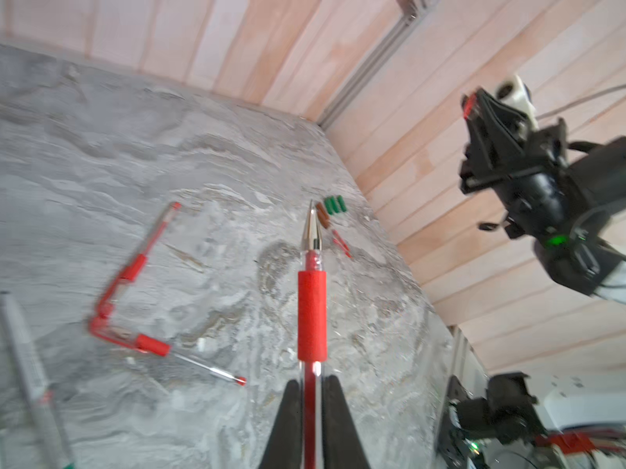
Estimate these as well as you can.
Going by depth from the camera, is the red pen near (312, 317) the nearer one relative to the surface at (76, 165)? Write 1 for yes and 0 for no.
1

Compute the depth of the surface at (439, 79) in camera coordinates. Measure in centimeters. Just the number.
71.1

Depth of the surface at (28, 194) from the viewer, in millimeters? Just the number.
237

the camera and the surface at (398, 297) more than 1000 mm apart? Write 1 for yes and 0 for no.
0

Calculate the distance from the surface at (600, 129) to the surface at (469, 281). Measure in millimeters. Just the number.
418

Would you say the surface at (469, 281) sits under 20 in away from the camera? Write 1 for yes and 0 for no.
0

